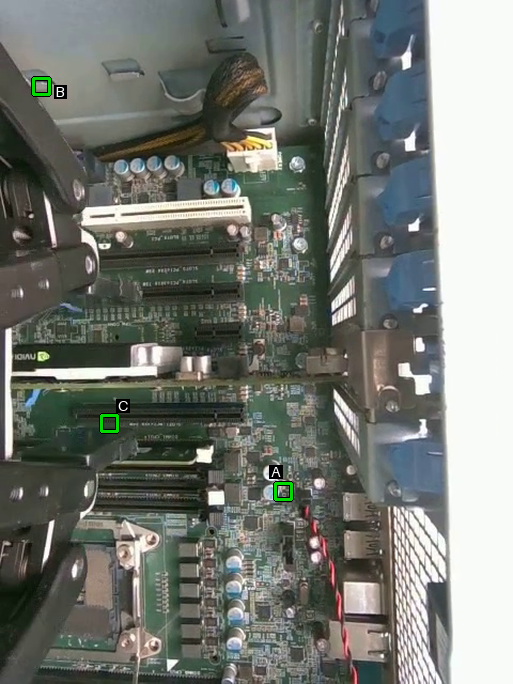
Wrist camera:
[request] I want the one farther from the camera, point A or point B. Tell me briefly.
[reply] For point A versus point B, the deeper object is point A.
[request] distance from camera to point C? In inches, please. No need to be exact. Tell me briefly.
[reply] In this image, the depth of point C is roughly 9in.
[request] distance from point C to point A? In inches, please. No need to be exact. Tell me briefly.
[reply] Between point C and point A, the distance is 4in.
